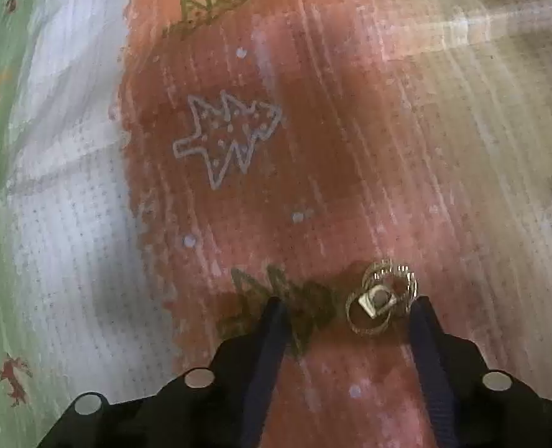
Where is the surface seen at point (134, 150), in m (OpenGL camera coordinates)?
(-0.056, 0.028, -0.140)

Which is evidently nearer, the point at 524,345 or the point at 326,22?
the point at 524,345

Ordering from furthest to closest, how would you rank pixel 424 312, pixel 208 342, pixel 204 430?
pixel 208 342
pixel 424 312
pixel 204 430

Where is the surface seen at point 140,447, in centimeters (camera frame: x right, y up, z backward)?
(-3.1, -4.8, -6.9)

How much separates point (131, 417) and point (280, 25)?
0.455ft

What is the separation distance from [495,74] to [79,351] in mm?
193

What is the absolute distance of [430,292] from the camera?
0.114 m

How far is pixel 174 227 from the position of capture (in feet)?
0.433

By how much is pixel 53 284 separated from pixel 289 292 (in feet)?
0.324

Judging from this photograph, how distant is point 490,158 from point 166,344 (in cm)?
13.0

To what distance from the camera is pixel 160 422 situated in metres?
0.068

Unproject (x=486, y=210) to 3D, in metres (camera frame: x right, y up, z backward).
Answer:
(0.070, 0.004, -0.114)

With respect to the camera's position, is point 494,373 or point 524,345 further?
point 524,345

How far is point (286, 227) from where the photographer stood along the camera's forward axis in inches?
4.96

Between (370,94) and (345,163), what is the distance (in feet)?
0.091

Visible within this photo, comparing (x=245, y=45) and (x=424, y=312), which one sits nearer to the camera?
(x=424, y=312)

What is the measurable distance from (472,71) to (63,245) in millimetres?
173

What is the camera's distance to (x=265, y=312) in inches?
4.36

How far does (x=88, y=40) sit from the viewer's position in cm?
16.0

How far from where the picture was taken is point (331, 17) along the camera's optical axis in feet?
0.435

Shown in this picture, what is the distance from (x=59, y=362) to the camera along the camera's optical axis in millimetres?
133

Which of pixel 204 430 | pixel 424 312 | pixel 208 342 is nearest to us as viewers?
pixel 204 430

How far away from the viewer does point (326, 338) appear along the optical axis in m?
0.117
